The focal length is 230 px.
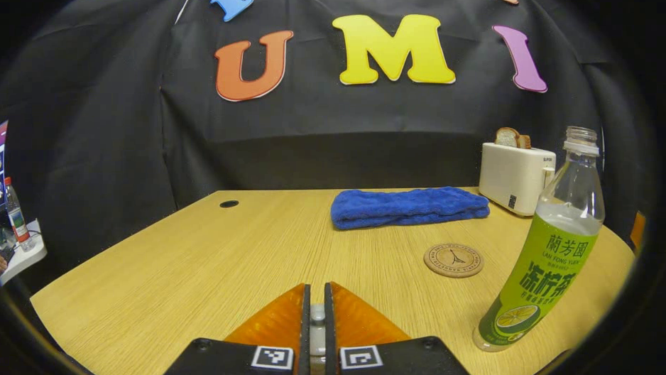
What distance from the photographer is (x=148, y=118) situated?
61.1cm

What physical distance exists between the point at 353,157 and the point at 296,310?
560 millimetres

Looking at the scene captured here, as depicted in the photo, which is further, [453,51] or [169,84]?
[169,84]

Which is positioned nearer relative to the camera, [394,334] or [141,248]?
[394,334]

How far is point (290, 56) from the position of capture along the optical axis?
0.592m

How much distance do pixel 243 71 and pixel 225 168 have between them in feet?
1.267

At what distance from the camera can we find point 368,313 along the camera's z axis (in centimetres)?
10.3

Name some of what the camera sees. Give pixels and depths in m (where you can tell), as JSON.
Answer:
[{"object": "teapot lid", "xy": [317, 322], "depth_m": 0.099}, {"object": "round coaster", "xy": [454, 259], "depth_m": 0.268}, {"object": "white toaster", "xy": [516, 177]}, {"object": "folded blue towel", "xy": [408, 207], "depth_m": 0.409}, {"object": "table", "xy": [180, 267], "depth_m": 0.262}, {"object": "water bottle", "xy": [542, 265]}]

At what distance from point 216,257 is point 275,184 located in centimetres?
41.5

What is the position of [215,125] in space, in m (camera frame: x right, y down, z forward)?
(-0.392, -0.244, 0.668)

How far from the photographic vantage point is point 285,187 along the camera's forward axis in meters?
0.695

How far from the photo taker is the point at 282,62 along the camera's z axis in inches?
23.62

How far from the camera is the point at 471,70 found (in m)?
0.495

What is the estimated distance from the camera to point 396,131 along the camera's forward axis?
1.934 feet

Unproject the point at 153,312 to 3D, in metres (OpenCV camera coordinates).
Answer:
(-0.203, 0.162, 0.158)

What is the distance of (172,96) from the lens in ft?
2.102

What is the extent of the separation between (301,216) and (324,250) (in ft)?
0.525

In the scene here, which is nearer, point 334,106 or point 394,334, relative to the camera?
point 394,334
